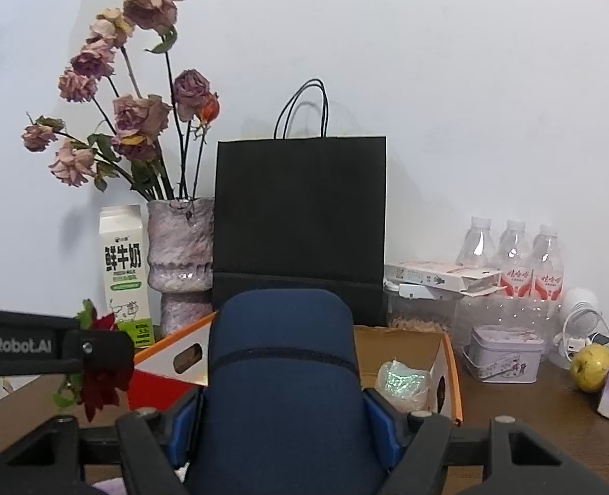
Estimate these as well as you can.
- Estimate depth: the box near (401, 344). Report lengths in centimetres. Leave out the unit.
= 48.5
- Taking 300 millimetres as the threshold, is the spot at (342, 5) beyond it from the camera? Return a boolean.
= true
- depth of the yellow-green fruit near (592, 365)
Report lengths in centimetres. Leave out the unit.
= 39.6
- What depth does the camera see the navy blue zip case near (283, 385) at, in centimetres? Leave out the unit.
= 11.7
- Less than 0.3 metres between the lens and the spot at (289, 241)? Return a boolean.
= false
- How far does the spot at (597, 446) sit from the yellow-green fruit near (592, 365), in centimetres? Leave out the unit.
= 14.0
